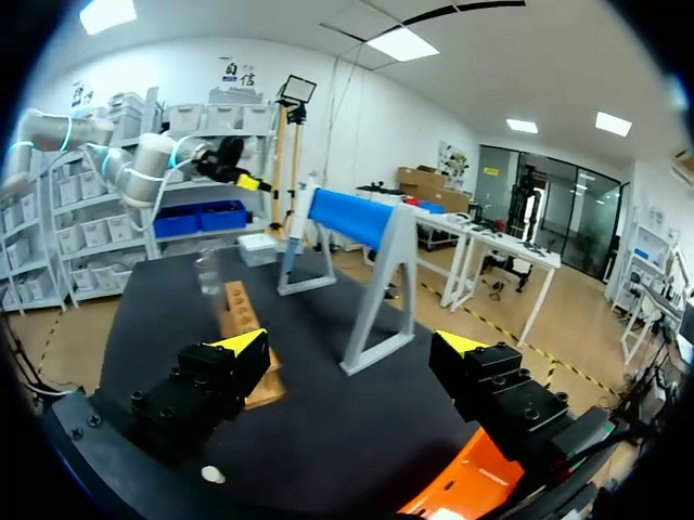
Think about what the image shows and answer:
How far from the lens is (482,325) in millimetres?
1675

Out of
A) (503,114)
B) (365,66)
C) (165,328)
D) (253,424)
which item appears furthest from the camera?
(503,114)

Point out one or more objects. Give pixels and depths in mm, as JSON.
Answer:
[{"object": "rack", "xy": [244, 326], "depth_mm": 307}]

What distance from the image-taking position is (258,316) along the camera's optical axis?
0.46m

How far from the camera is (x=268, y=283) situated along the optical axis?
597 mm

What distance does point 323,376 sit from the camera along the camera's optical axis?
33.5 centimetres

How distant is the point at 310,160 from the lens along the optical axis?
2.53 meters

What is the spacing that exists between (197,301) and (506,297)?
2.75 meters

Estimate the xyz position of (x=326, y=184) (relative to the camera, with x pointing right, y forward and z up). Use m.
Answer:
(-0.313, 2.790, 0.856)

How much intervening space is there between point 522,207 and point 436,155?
2146 mm

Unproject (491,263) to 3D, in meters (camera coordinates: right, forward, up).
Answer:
(1.932, 2.737, -0.155)

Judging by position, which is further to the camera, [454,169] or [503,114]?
[454,169]

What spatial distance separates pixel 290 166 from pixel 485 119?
4.04 metres

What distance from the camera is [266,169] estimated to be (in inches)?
83.66

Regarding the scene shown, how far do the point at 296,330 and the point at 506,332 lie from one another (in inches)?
75.82

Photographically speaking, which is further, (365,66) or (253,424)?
(365,66)

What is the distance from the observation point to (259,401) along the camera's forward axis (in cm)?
25.5

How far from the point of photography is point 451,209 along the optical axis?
321.9 centimetres
